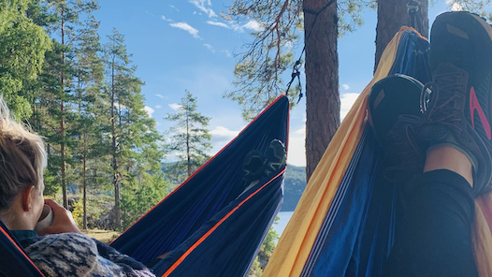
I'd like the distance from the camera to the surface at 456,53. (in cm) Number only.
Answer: 84.8
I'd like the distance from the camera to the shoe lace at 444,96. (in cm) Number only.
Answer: 80.8
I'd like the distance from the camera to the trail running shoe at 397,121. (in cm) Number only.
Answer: 79.8
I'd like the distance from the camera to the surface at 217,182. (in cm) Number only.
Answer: 110.9
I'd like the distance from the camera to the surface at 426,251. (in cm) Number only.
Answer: 64.8
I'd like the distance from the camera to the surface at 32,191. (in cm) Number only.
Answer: 69.3
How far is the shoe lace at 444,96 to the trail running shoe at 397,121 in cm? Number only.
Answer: 8.6
